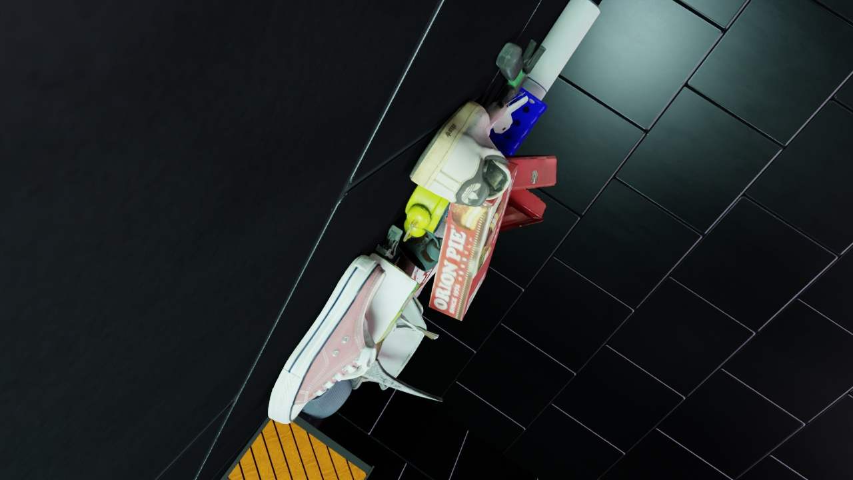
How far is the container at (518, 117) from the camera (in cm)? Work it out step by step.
Edge pixels: (535, 96), (497, 149)
Physical span parallel to the image plane ≈ 12.2 cm
Span in pixels = √((535 − 497)² + (149 − 96)²) = 65 px
Focal length ≈ 610 px
Distance from the camera = focal length × physical span / span in pixels = 610 × 12.2 / 65 = 114.5 cm
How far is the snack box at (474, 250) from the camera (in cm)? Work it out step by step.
Edge pixels: (495, 197), (460, 320)
Physical span parallel to the image plane ≈ 18.8 cm
Span in pixels = √((495 − 460)² + (320 − 197)²) = 128 px
Distance from the camera = focal length × physical span / span in pixels = 610 × 18.8 / 128 = 89.6 cm
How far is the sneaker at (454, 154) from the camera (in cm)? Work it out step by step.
Edge pixels: (485, 109), (427, 190)
Physical span parallel to the image plane ≈ 12.3 cm
Span in pixels = √((485 − 427)² + (190 − 109)²) = 100 px
Distance from the camera = focal length × physical span / span in pixels = 610 × 12.3 / 100 = 75.0 cm
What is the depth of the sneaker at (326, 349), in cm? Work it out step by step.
Edge pixels: (382, 267), (279, 423)
Physical span parallel to the image plane ≈ 23.2 cm
Span in pixels = √((382 − 279)² + (423 − 267)²) = 187 px
Distance from the camera = focal length × physical span / span in pixels = 610 × 23.2 / 187 = 75.7 cm
